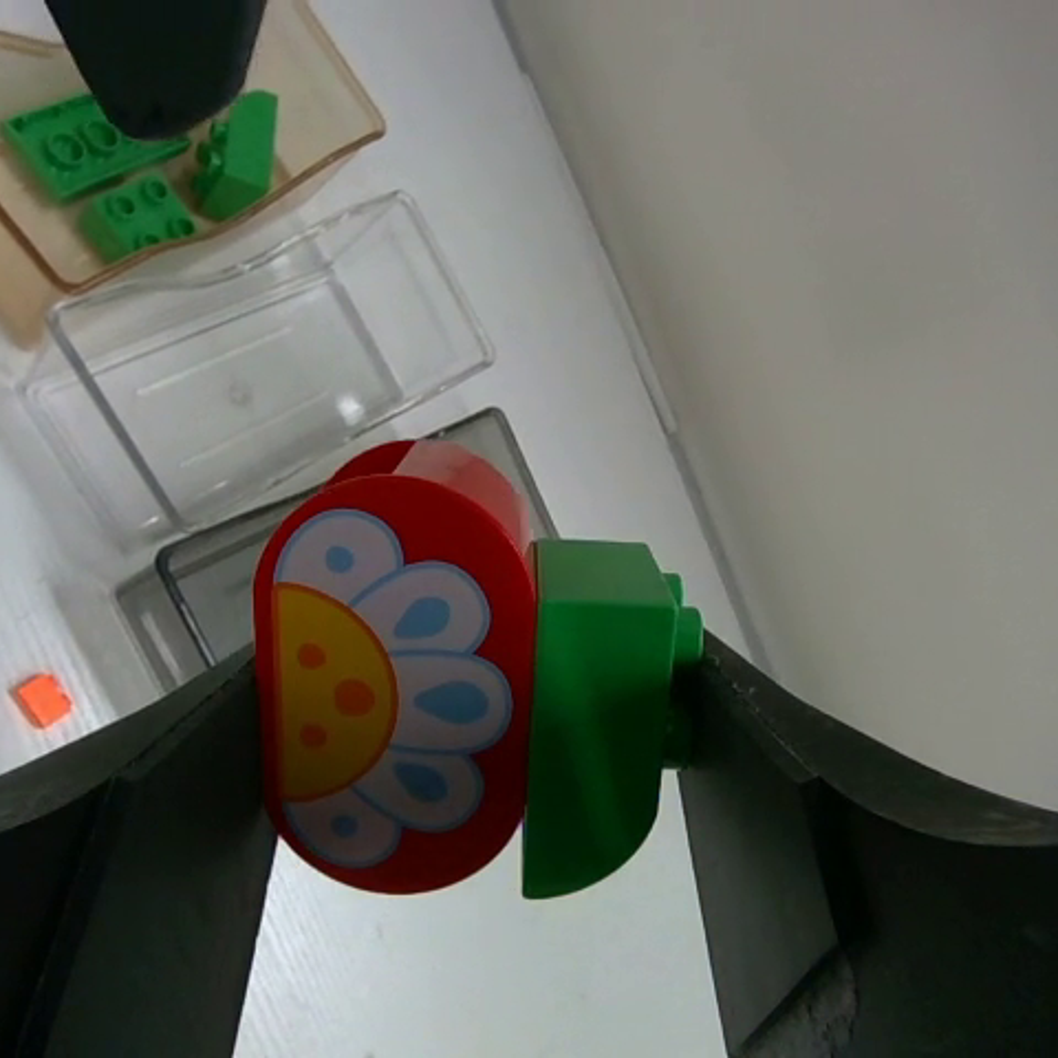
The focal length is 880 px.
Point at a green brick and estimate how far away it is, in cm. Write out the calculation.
Location: (67, 142)
Edges: (78, 97), (113, 178)
Apparent size = √((113 - 78)² + (178 - 97)²) = 88 px
Real size ≈ 3.5 cm
Distance from the camera = focal length × real size / apparent size = 880 × 3.5 / 88 = 35.0 cm
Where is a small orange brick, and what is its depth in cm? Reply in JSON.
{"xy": [42, 699], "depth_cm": 29.0}
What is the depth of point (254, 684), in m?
0.12
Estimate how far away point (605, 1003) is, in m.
0.43
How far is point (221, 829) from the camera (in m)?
0.11
